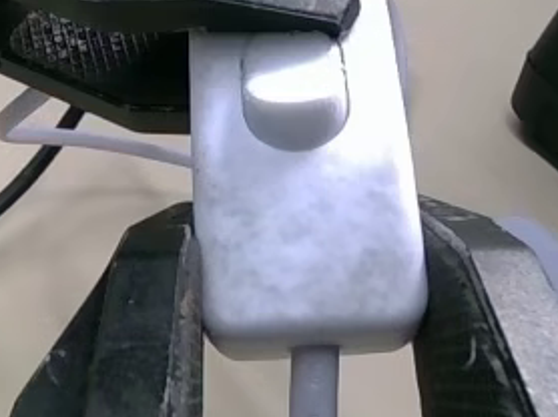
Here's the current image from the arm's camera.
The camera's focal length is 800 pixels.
the depth at pixel (294, 1)? Answer in centimetres. Just the number.
9.3
Guess how far pixel (169, 339) is from the lens. Answer in centimetres. Just the number.
7.0
Given pixel (135, 81) and pixel (450, 249), return the one closer to the camera.
pixel (450, 249)
Give the depth of pixel (71, 55) relative to the camera. Answer in centimetres. Just the number.
13.2
How long would a straight line from pixel (71, 55) to pixel (286, 13) be? Answer in centimetres. Just the number.
5.4
please estimate depth for pixel (288, 109)
Answer in centimetres. Just the number.
8.8
Is the gap between the camera and pixel (286, 13) smaller than 20 cm?
yep
